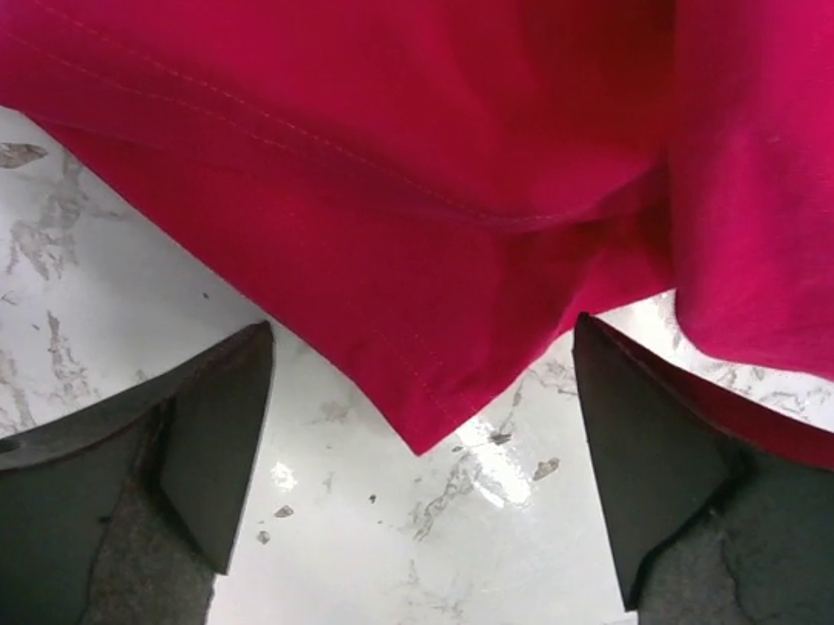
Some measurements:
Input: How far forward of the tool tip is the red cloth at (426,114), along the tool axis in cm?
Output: Close to 1.5 cm.
